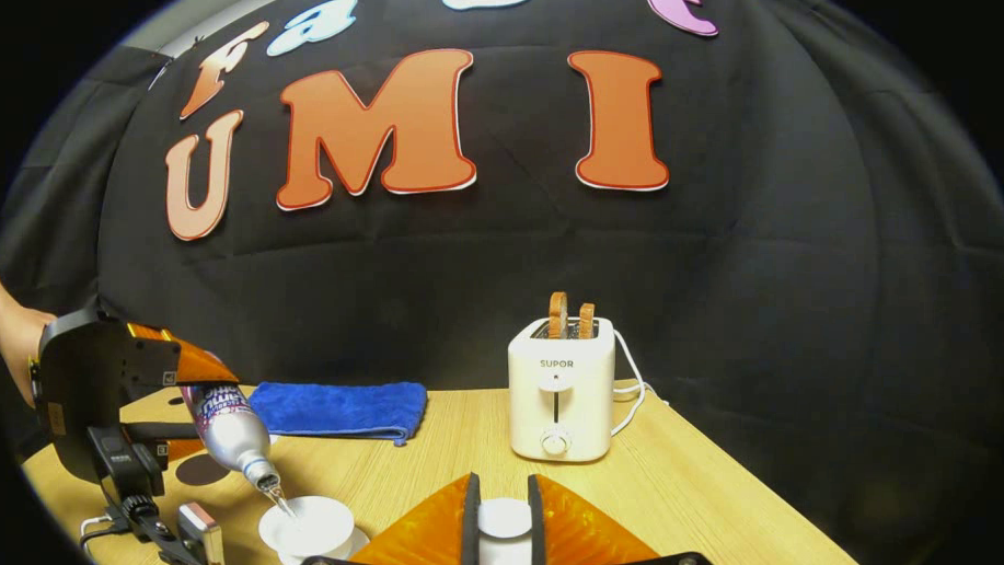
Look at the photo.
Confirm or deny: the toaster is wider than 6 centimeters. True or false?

True

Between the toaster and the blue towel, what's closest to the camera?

The toaster

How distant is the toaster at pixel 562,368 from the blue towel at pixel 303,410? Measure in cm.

Roughly 42.7 centimeters

